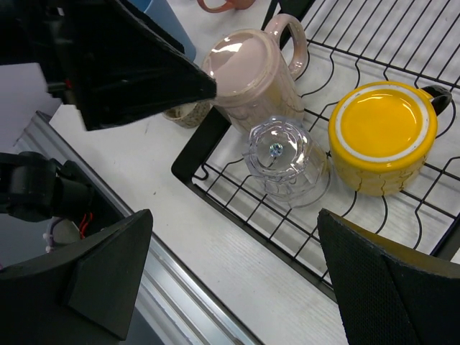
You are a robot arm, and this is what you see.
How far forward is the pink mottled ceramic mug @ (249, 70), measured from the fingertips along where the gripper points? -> Close to 15.7cm.
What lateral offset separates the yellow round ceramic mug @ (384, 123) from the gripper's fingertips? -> Roughly 12.2cm to the right.
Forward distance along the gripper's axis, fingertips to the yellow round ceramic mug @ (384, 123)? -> Around 9.8cm forward.
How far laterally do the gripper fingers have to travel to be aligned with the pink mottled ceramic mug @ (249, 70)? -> Probably 1.4cm to the right.
